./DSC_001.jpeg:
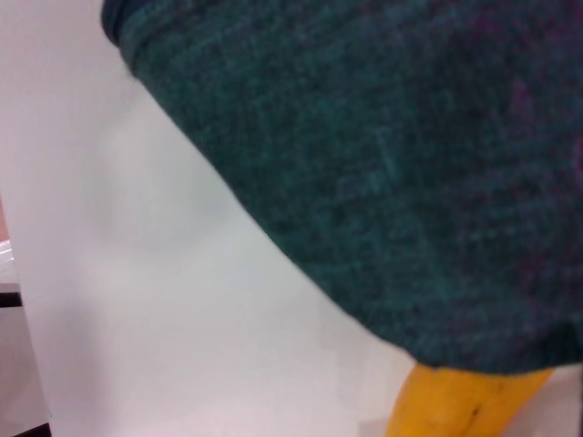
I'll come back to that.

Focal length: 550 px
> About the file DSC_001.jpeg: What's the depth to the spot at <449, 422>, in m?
0.195 meters
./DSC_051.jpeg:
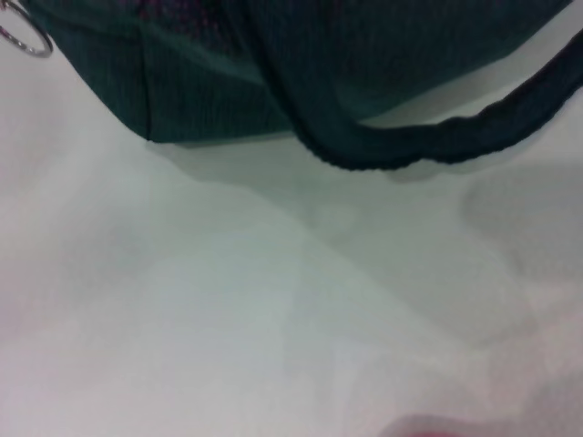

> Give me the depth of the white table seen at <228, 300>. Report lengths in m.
0.255 meters
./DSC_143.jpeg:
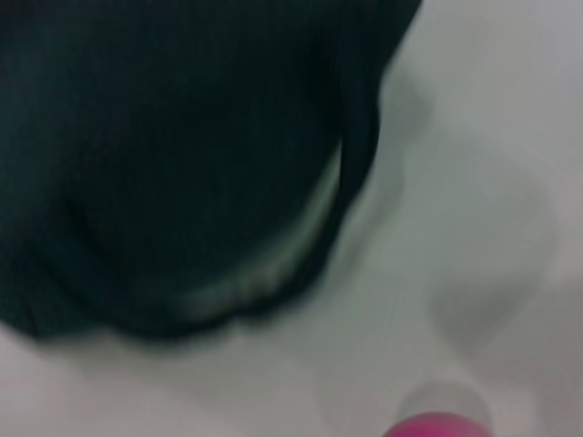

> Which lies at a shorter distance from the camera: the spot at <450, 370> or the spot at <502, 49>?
the spot at <450, 370>
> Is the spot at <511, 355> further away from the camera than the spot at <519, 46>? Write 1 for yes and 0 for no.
0
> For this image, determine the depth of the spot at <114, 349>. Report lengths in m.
0.322 meters
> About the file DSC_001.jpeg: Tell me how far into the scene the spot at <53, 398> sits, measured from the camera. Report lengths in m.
0.256 meters
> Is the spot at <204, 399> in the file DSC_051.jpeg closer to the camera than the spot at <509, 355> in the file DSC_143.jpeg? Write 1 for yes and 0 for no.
1
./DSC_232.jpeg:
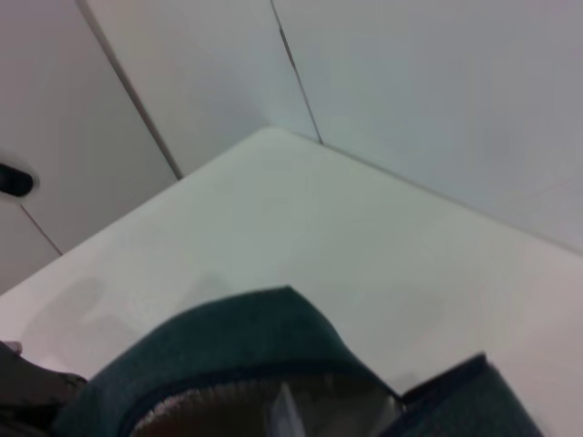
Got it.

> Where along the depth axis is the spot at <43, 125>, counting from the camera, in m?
1.309 meters
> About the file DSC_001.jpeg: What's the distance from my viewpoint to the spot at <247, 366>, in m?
0.245 meters
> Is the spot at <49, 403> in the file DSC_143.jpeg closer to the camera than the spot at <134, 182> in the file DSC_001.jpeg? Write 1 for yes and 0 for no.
0
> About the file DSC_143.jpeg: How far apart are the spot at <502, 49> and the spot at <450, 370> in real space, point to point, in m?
0.210 meters
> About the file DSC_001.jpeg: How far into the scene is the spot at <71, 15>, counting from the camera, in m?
0.275 meters
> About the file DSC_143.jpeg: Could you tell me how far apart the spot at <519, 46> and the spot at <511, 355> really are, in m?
0.200 meters
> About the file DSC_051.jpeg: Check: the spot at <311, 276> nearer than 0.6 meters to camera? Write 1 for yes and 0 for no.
1
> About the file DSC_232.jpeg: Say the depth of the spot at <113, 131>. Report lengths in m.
1.393 meters
